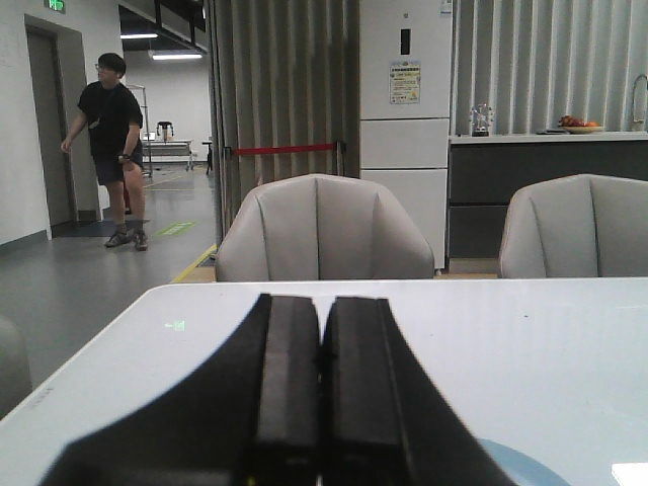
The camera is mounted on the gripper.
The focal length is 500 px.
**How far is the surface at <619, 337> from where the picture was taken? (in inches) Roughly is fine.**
26 inches, roughly.

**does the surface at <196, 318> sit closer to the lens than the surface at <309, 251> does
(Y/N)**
Y

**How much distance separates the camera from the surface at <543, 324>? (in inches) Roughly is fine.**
Around 28 inches.

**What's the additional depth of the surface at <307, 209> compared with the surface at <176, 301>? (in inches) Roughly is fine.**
That's about 15 inches.

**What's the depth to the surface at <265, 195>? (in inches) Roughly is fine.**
Maybe 47 inches.

